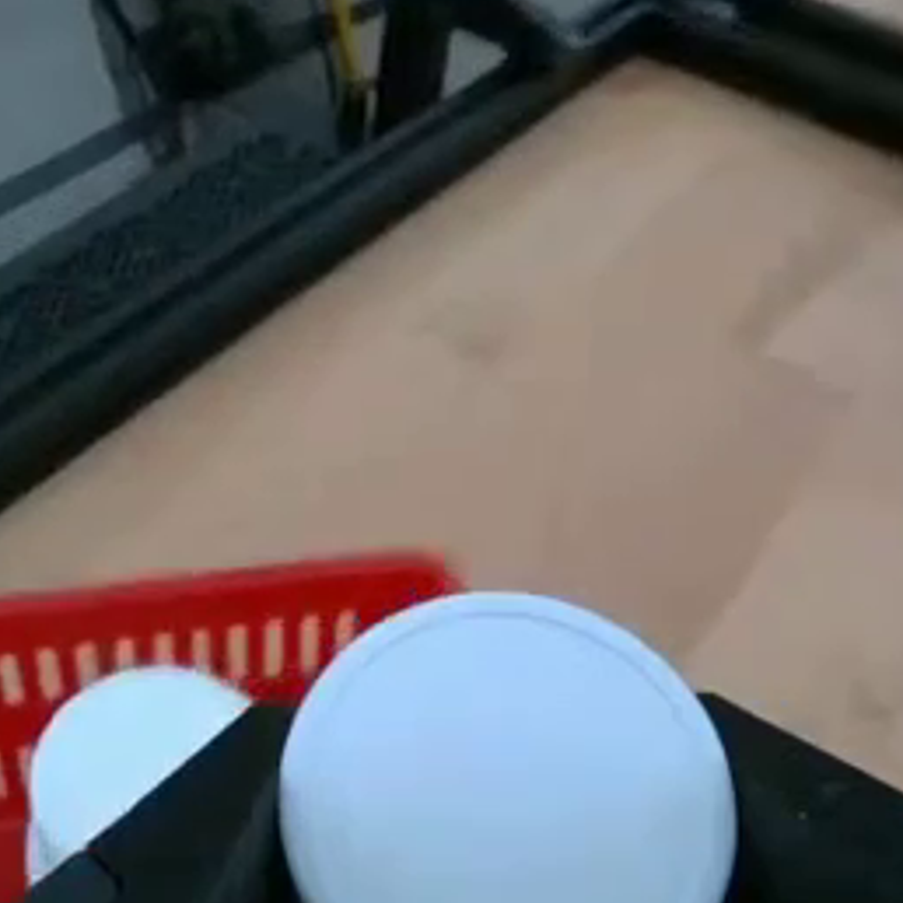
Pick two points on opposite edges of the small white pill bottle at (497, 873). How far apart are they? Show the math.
Physical span ~ 3.4 cm
Endpoints: (292, 873), (729, 873)
Span in pixels = 729 - 292 = 437 px
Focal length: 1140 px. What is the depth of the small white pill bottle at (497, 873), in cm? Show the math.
Depth = focal length * physical span / span in pixels = 1140 * 3.4 / 437 = 8.9 cm
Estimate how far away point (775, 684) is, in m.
0.281
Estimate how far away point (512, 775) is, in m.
0.092
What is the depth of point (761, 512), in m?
0.322
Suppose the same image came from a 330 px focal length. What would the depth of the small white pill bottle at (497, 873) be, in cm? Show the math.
Depth = focal length * physical span / span in pixels = 330 * 3.4 / 437 = 2.6 cm
